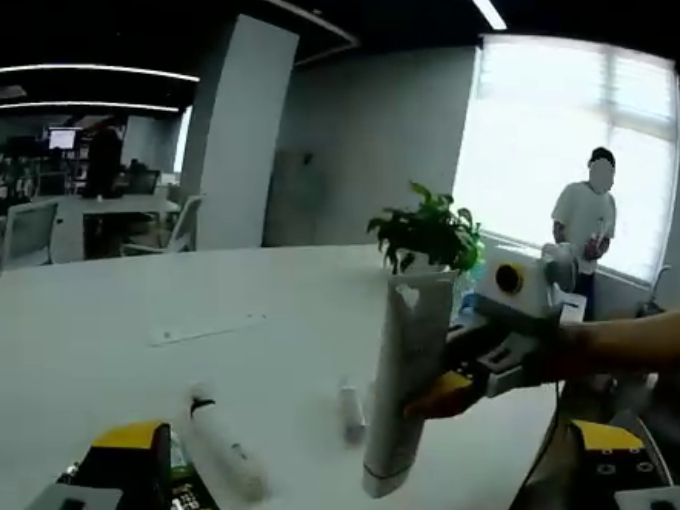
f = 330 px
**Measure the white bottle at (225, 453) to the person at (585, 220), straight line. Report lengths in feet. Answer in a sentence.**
The straight-line distance between the white bottle at (225, 453) and the person at (585, 220) is 7.1 feet.

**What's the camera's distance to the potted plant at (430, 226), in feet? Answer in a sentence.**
The potted plant at (430, 226) is at a depth of 3.4 feet.

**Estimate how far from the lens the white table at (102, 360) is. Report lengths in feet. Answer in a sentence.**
The scene depth at the white table at (102, 360) is 1.4 feet.

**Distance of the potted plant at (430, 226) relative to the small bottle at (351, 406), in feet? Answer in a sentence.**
The distance separating the small bottle at (351, 406) and the potted plant at (430, 226) is roughly 2.5 feet.

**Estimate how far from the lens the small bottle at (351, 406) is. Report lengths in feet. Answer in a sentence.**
The scene depth at the small bottle at (351, 406) is 1.3 feet.

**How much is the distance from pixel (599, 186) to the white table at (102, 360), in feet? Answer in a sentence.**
From pixel (599, 186) to the white table at (102, 360) it is 7.8 feet.

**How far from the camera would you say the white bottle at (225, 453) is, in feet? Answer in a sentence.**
The z-distance from the camera to the white bottle at (225, 453) is 0.9 feet.

